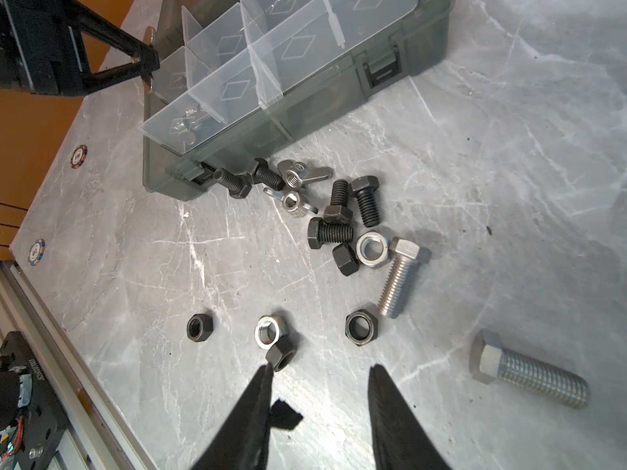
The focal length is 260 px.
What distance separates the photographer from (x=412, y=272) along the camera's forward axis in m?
0.174

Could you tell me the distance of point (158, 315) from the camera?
0.285 metres

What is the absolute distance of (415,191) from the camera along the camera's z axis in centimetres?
19.6

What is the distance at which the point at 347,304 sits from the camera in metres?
0.201

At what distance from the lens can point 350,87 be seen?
0.684 feet

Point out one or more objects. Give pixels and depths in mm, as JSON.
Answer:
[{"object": "black nut", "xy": [282, 355], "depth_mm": 194}, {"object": "silver screw", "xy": [398, 281], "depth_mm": 173}]

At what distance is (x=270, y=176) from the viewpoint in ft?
0.796

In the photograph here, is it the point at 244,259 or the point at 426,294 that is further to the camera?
the point at 244,259

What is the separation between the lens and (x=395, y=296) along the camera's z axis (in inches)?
6.83

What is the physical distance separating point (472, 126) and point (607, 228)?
0.320 feet

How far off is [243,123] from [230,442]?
0.690 feet

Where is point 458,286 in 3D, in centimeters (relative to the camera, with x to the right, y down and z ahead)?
(9.5, 3.2, 17.1)

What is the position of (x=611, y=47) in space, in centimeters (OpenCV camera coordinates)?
(19.2, -11.3, 16.1)

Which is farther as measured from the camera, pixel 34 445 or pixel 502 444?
pixel 34 445

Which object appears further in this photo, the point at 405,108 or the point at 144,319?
the point at 144,319

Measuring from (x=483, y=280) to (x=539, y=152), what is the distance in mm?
87

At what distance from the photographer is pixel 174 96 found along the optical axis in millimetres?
322

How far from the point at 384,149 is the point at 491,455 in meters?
0.197
